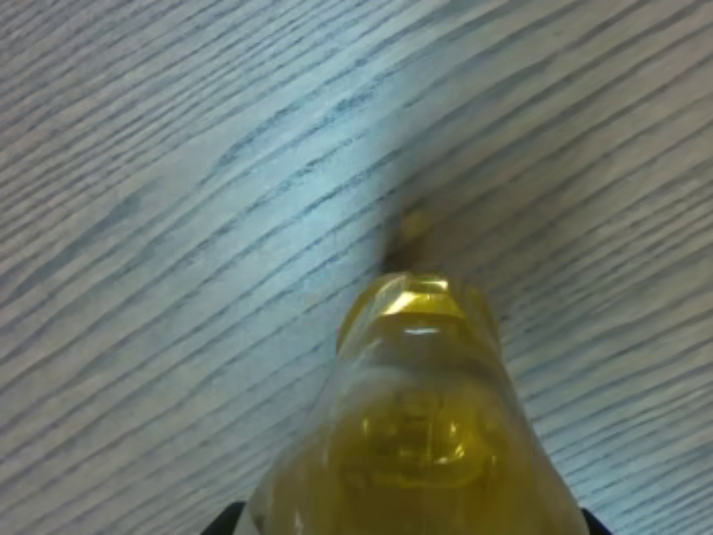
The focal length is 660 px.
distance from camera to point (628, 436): 0.245 m
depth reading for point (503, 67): 0.225 m
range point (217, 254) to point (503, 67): 0.120 m
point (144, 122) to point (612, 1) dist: 0.165 m
